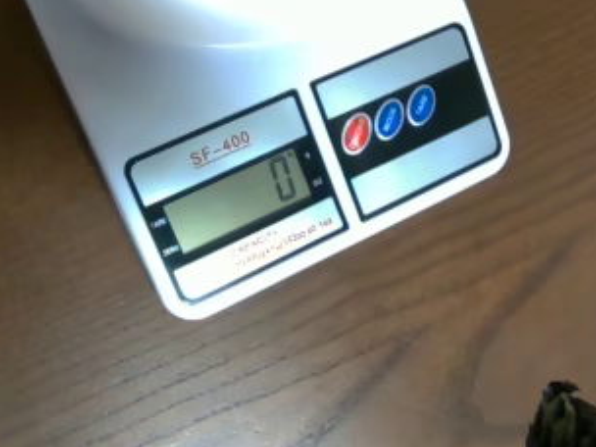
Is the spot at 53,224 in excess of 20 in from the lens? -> Nope.
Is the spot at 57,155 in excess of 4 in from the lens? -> Yep.
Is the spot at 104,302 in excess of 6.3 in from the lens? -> Yep.
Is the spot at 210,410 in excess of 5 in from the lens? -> Yep.
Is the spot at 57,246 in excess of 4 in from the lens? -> Yep.
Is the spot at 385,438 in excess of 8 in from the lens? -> Yep.
